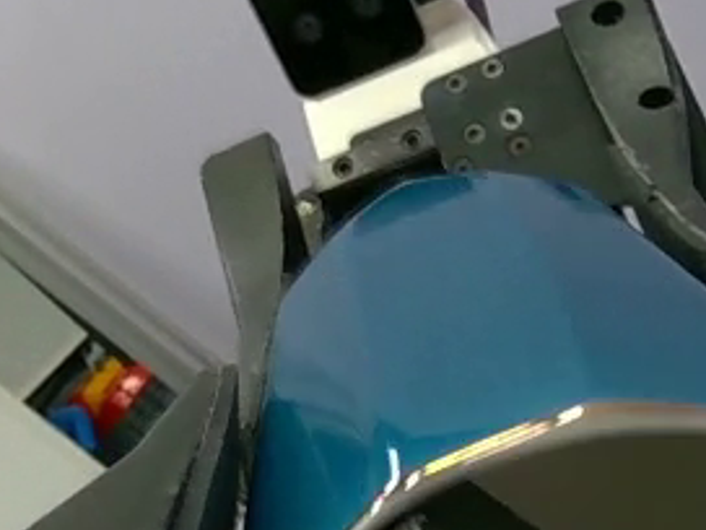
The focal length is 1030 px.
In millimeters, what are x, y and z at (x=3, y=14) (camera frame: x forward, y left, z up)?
(711, 249, 179)

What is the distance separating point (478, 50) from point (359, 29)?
33 mm

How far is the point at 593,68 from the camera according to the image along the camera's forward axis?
234mm

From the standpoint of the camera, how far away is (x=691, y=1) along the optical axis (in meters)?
0.601

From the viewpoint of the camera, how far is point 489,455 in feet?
0.320

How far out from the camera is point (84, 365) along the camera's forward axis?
9.555 ft

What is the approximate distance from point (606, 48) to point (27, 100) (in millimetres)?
588

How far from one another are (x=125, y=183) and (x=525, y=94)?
0.538 m

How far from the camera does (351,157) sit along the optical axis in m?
0.269

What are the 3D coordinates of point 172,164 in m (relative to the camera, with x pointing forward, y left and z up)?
(0.732, 0.131, 0.072)

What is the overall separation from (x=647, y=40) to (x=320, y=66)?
0.092 meters

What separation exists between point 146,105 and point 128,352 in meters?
0.196

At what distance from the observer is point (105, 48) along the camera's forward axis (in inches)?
27.70

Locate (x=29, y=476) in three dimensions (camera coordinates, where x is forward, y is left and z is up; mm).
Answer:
(2596, 834, -544)

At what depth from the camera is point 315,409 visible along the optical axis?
12.7 centimetres

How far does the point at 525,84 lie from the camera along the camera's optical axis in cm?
25.4

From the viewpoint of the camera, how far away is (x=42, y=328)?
9.847 feet

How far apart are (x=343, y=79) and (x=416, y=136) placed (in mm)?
33
